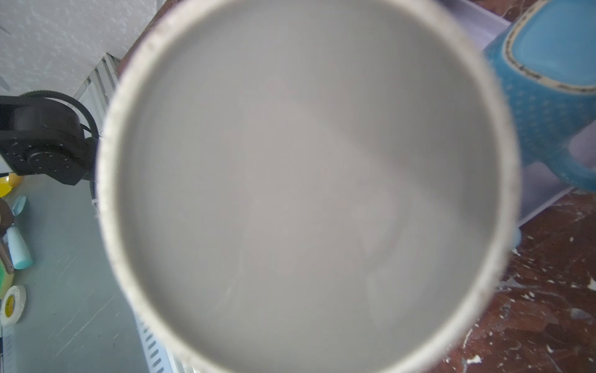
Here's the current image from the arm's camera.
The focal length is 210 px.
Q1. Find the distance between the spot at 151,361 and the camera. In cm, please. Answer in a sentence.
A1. The range from the camera to the spot at 151,361 is 29 cm.

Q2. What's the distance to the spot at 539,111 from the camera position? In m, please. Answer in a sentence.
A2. The distance between the lens and the spot at 539,111 is 0.11 m.

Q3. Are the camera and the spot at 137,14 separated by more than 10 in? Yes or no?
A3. yes

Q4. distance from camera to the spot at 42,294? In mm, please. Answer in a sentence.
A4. The spot at 42,294 sits 417 mm from the camera.

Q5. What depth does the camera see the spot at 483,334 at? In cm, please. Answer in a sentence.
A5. The spot at 483,334 appears at a camera distance of 17 cm.

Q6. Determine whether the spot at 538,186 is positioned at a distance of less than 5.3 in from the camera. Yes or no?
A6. no

